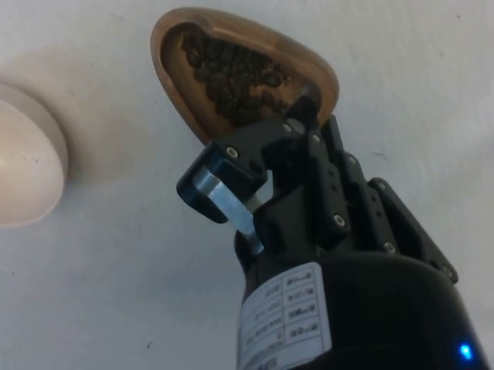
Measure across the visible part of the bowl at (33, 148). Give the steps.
Physical size ≈ 9.6 cm
Opposite edges: (33, 100), (33, 220)
Apparent size = 220 - 100 = 120 px
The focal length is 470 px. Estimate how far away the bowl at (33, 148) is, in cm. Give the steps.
Distance from the camera = focal length · physical size / apparent size = 470 · 9.6 / 120 = 37.6 cm
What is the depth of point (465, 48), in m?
0.334
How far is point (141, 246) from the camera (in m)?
0.457
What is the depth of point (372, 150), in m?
0.385
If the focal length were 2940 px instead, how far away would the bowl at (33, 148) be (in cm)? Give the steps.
Distance from the camera = focal length · physical size / apparent size = 2940 · 9.6 / 120 = 235.2 cm
